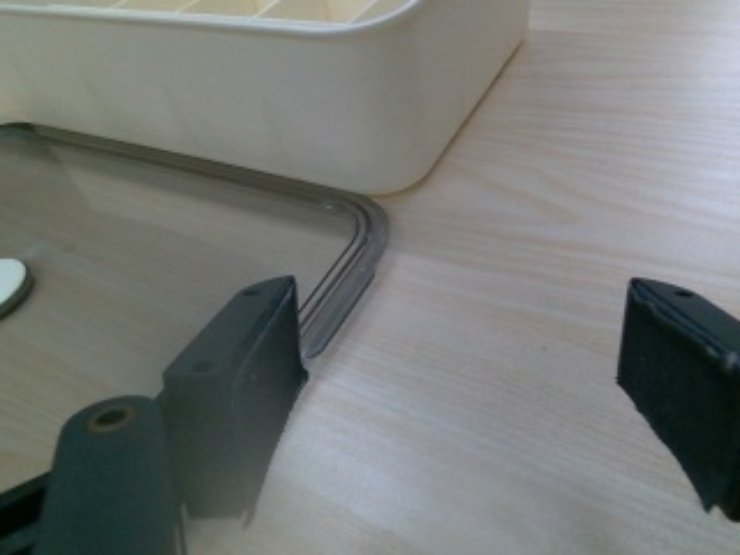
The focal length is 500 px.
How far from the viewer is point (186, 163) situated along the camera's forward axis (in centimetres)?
26.8

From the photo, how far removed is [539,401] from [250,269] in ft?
0.402

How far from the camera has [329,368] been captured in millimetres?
168

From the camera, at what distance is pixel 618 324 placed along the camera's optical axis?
158mm

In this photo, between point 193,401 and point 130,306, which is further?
point 130,306

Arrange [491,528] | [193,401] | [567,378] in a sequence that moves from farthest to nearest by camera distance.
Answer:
1. [567,378]
2. [491,528]
3. [193,401]

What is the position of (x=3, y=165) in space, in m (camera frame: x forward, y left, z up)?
(0.305, 0.208, 0.064)

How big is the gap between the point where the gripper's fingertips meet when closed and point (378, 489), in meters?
0.061

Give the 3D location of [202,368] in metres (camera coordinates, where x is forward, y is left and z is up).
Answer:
(0.069, 0.022, -0.012)

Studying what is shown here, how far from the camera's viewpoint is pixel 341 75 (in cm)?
17.5

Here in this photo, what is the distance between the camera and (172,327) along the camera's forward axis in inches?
7.65

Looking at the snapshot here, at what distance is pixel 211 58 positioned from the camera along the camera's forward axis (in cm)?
19.7

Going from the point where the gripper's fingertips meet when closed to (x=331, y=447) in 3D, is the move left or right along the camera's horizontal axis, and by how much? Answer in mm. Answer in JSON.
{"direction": "left", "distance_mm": 30}

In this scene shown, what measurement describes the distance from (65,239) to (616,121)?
0.265 meters

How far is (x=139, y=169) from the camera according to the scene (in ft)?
0.898

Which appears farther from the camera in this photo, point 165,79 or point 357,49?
point 165,79

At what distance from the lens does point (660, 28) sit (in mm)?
284

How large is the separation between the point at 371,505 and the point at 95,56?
223mm

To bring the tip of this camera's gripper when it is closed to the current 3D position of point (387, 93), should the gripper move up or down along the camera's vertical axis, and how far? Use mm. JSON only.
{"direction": "up", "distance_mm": 73}

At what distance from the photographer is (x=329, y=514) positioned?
0.137 m

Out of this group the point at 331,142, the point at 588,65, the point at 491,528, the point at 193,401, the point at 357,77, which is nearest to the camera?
the point at 193,401

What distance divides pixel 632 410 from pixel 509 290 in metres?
0.057

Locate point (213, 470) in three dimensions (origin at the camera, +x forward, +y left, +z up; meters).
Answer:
(0.071, 0.021, -0.027)

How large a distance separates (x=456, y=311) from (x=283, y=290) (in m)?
0.095

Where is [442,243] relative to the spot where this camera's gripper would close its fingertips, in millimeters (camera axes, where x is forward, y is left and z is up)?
(86, -10, 20)

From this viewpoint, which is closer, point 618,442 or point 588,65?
point 618,442

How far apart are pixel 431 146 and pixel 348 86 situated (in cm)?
5.2
